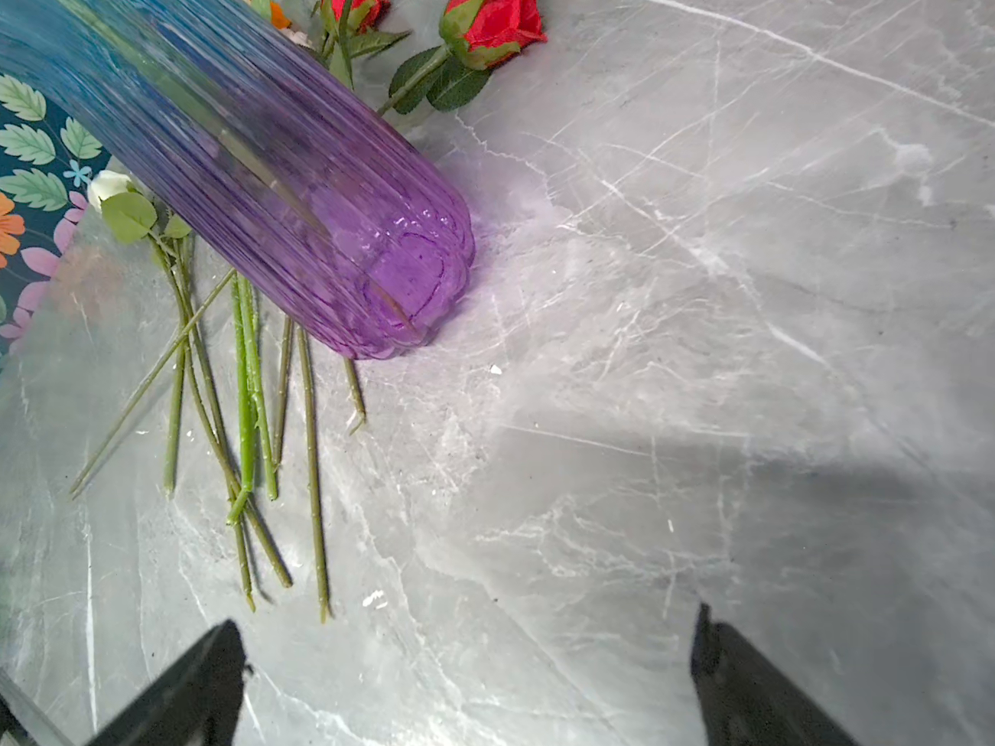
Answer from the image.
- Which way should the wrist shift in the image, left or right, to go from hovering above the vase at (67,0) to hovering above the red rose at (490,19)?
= right
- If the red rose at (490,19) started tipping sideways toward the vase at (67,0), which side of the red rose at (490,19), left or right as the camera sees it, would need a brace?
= left
